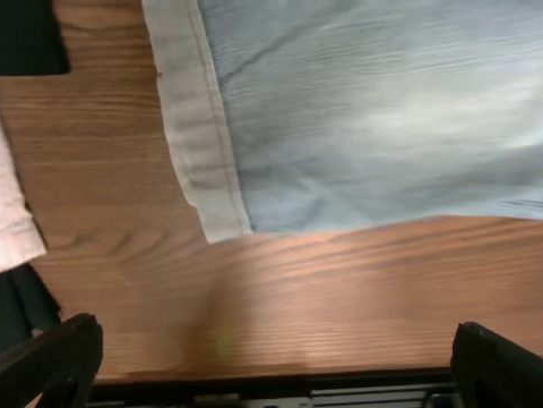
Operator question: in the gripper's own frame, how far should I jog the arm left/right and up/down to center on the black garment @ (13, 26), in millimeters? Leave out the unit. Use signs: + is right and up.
-155, 72
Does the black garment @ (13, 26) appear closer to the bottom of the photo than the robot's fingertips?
no
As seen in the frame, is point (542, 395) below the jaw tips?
yes
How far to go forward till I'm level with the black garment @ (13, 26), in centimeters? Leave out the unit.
16.4
